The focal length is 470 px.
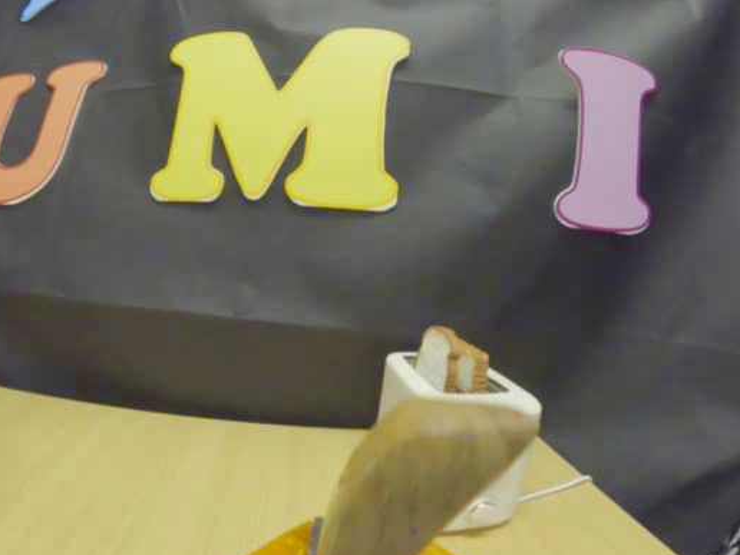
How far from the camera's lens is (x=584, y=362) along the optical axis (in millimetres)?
646

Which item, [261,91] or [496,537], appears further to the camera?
[261,91]

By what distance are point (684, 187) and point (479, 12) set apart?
420 millimetres

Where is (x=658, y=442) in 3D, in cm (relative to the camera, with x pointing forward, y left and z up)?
(60.6, -46.5, -27.0)

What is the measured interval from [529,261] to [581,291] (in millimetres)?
94

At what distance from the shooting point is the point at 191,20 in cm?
64.5

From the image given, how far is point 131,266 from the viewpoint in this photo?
0.631 metres

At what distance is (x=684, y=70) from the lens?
569mm

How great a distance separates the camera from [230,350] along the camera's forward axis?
0.637 metres

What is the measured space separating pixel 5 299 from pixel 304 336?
0.535m

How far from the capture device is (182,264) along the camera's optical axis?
63.0 cm

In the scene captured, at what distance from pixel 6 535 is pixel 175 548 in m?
0.176

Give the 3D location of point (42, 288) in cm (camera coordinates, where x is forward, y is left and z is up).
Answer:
(62.9, 52.1, 0.3)

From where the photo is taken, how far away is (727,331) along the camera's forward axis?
1.920ft

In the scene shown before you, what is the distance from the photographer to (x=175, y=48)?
2.110 ft

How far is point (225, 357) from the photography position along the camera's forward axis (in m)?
0.639

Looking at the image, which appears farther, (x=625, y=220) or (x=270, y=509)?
(x=625, y=220)

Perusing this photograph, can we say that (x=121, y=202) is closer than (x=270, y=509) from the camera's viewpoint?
No

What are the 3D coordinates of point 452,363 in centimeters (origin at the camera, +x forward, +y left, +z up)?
(48.9, -8.9, -10.1)

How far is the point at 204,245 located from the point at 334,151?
230 mm

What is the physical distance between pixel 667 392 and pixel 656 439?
8.8cm
